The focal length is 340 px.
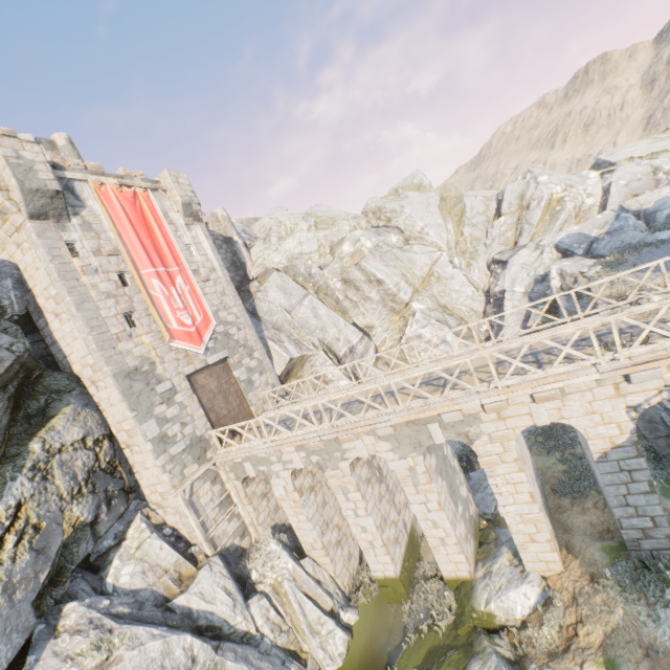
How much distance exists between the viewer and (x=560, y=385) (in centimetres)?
914

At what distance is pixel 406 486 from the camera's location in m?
12.3

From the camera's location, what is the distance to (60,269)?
12852 millimetres

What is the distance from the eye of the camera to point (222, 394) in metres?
17.7

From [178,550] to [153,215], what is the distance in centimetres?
1569

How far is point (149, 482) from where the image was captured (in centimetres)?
1423

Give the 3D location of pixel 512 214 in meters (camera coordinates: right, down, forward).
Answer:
(14.69, -10.01, 27.73)

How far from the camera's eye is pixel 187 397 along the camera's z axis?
618 inches

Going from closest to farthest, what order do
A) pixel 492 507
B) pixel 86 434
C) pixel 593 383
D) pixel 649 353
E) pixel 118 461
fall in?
1. pixel 649 353
2. pixel 593 383
3. pixel 86 434
4. pixel 118 461
5. pixel 492 507

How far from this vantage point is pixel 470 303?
2655 cm

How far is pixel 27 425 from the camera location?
1196cm

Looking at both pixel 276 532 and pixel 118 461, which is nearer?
pixel 118 461

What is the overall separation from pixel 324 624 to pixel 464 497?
299 inches

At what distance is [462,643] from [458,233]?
27376 millimetres

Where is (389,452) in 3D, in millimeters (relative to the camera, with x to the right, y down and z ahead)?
(1998, 4282, 12180)

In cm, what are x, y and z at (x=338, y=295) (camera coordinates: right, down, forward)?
(31, -332, 2836)

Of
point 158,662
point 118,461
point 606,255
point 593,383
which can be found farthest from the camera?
point 606,255

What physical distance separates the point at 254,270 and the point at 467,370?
19.6m

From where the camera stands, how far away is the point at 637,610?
867 cm

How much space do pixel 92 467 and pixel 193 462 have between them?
3.66m

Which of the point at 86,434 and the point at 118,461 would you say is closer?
the point at 86,434

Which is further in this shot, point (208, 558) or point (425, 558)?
point (425, 558)

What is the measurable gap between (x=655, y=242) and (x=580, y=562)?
56.2ft
